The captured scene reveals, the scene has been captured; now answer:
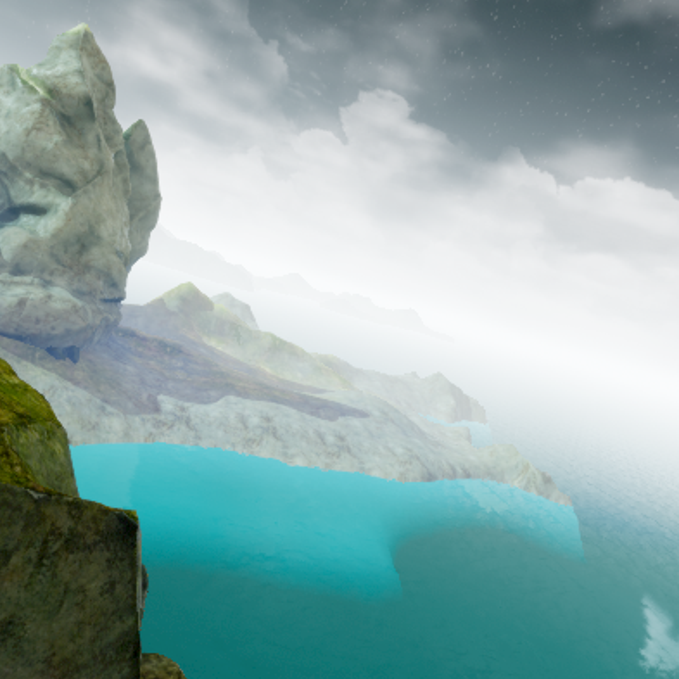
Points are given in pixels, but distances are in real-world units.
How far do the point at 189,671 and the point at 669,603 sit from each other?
6009cm

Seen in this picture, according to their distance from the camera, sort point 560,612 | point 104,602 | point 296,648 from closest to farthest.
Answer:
point 104,602 → point 296,648 → point 560,612

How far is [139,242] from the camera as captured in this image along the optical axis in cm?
6641

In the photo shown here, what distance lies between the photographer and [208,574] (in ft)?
122

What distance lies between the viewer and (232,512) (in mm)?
40494

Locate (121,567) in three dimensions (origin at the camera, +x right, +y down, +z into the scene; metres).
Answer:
(-3.51, 3.71, 9.35)

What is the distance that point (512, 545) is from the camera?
194 ft

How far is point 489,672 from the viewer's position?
43059 mm

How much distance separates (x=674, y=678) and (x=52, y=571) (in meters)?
56.6

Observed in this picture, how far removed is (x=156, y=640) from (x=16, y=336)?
80.1 feet

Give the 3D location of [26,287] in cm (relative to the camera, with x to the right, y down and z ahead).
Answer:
(-2465, -420, 4527)

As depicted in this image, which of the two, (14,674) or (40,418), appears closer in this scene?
(14,674)

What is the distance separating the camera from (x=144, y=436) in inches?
1771

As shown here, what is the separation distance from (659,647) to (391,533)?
31846mm

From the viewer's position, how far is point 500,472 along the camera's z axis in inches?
2472

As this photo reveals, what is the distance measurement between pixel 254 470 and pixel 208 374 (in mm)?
15169

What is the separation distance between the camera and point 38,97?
2013 inches

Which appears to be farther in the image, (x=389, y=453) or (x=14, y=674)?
(x=389, y=453)

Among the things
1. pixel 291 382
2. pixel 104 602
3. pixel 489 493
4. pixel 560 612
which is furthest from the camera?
pixel 291 382

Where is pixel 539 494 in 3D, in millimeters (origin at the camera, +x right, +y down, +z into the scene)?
(22584, 17276, 61073)

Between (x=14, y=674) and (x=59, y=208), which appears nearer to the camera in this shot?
(x=14, y=674)

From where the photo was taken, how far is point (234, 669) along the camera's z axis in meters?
35.4

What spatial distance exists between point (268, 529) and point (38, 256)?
1164 inches
